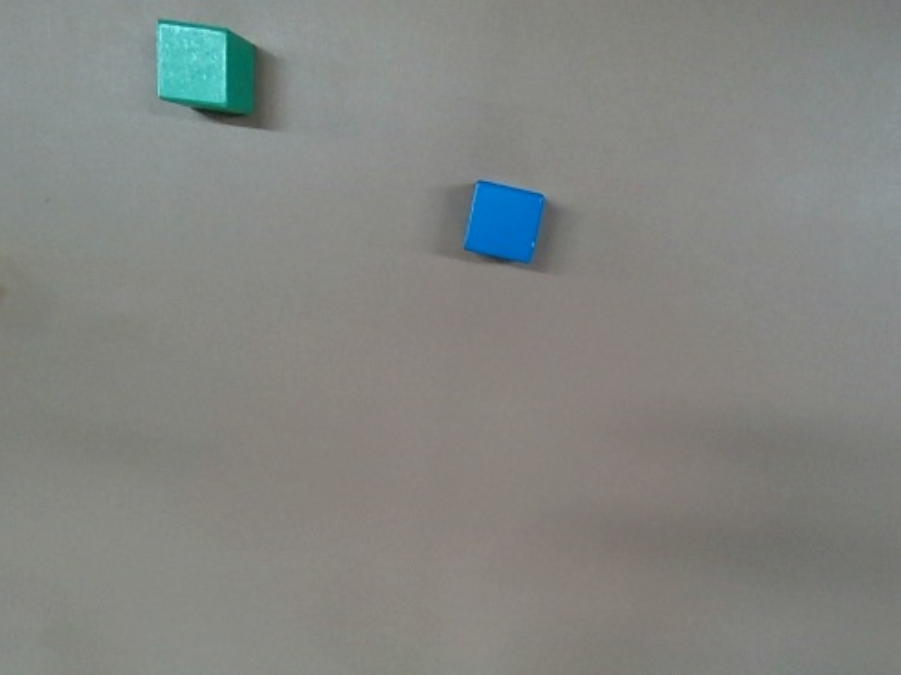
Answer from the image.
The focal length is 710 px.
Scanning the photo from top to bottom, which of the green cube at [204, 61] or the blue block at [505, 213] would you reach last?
the blue block
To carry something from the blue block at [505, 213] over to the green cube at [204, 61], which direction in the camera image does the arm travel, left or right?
left
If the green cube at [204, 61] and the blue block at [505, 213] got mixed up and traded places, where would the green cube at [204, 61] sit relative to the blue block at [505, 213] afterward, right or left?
right
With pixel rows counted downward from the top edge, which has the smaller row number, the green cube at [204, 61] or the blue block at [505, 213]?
the green cube
